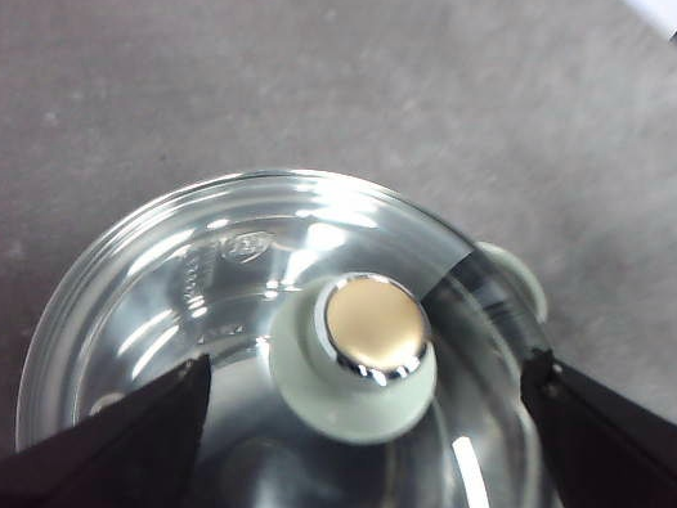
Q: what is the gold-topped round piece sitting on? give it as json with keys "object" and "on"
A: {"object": "gold-topped knob", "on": "glass lid"}
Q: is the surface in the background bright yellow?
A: no, it's grey
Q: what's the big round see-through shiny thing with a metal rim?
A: a glass pot lid
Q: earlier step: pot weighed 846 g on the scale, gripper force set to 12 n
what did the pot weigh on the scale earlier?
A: 846 g
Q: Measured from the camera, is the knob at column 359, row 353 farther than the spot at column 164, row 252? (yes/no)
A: no
